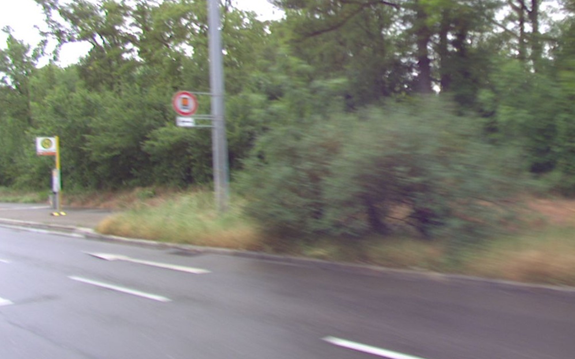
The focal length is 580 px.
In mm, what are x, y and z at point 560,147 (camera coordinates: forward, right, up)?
(14031, 7056, 800)

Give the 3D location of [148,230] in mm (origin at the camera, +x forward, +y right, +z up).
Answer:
(14863, -3320, -1206)

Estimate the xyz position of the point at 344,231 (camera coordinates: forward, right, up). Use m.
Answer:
(9.43, 0.95, -0.82)

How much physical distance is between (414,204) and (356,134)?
1780mm

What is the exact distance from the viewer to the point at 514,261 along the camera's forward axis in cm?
731

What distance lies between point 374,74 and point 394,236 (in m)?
13.4

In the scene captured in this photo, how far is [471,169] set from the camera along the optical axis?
9.29m

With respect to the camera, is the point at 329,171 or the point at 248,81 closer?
the point at 329,171

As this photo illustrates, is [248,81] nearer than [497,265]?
No

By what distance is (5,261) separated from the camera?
12622 mm

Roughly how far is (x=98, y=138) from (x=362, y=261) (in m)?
27.5

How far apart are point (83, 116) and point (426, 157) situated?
2799cm

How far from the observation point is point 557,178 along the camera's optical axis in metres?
13.4

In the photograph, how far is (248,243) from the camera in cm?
1175

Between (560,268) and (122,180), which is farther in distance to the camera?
(122,180)

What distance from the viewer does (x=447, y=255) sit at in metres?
8.12

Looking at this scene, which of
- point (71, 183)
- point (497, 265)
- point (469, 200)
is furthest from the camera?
point (71, 183)

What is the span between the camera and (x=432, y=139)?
8.94 metres

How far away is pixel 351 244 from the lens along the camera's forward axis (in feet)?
33.6

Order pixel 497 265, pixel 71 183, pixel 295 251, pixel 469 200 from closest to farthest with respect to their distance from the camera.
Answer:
1. pixel 497 265
2. pixel 469 200
3. pixel 295 251
4. pixel 71 183

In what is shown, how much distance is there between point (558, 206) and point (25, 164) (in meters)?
41.9

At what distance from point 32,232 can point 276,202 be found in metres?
13.0

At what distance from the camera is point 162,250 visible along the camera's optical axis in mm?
13668
